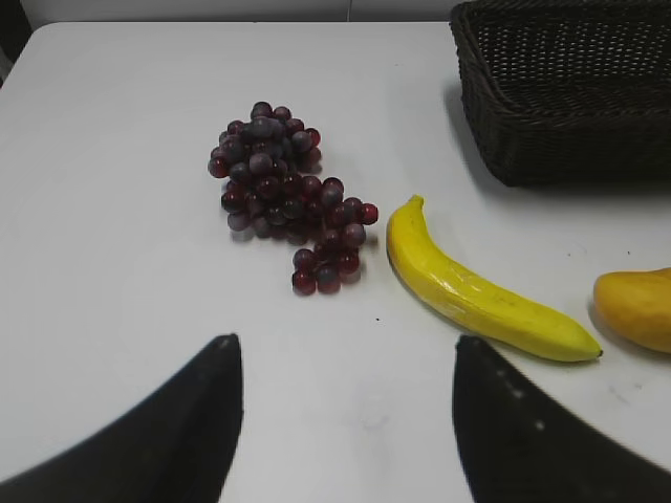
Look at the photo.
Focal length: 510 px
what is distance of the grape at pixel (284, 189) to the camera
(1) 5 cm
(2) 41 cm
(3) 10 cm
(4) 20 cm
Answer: (2)
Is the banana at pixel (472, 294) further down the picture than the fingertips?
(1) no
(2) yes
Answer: (1)
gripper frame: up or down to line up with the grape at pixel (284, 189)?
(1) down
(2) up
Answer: (1)
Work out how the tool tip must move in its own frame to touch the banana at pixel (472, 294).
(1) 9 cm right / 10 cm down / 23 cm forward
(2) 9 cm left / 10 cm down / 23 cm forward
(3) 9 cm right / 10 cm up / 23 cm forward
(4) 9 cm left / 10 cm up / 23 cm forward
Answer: (1)
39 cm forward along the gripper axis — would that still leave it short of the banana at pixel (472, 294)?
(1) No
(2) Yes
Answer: (1)
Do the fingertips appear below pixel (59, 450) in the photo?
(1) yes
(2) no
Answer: (2)
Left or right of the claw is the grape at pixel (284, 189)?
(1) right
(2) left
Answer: (2)
